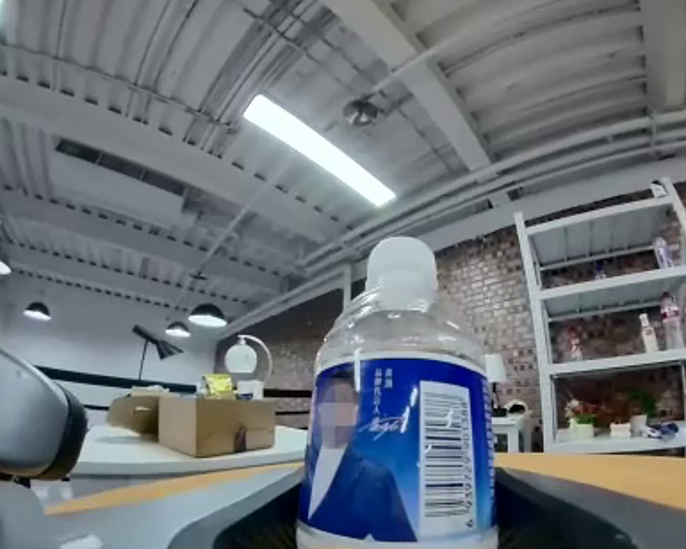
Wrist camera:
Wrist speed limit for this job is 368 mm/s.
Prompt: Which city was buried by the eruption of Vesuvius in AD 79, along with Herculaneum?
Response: Pompeii

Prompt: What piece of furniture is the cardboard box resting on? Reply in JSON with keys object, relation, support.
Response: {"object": "cardboard box", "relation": "on", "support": "white table"}

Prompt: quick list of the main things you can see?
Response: bottle, cardboard box, lamps, shelving unit, tables, brick wall

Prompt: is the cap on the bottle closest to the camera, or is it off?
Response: The cap is on.

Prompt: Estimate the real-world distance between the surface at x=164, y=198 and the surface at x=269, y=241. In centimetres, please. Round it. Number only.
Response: 137

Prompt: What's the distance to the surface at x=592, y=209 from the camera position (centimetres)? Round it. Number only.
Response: 165

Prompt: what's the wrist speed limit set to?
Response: The wrist speed limit is 368 mm/s.

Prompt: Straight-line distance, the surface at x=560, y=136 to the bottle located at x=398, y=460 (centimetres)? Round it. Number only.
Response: 286

